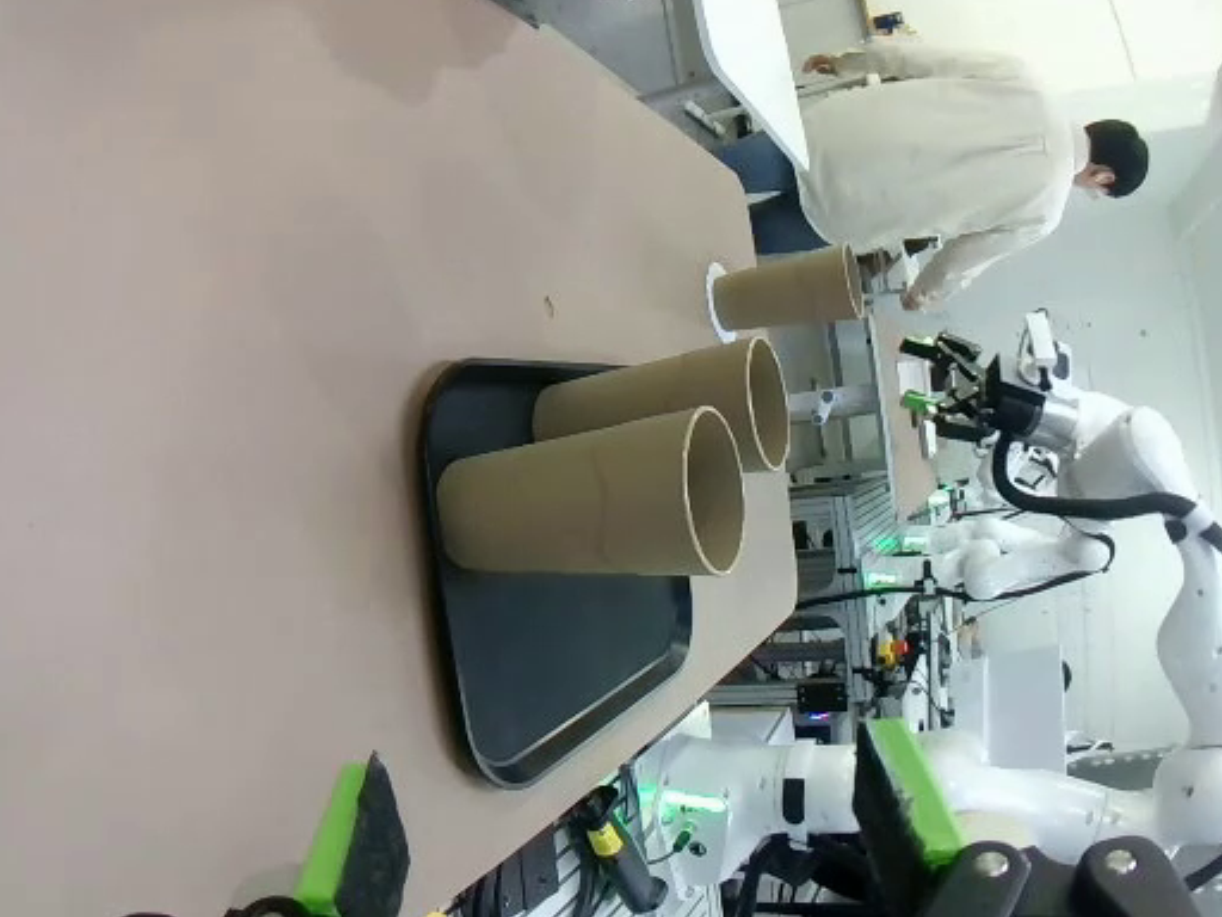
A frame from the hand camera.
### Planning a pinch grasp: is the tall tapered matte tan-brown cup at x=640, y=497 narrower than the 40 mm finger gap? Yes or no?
no

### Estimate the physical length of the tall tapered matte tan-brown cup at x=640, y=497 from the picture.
170 mm

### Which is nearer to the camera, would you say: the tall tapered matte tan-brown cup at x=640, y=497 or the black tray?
the tall tapered matte tan-brown cup

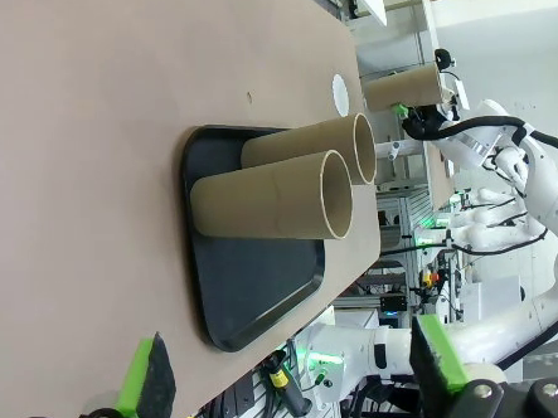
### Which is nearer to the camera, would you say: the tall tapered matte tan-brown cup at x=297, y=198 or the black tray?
the tall tapered matte tan-brown cup

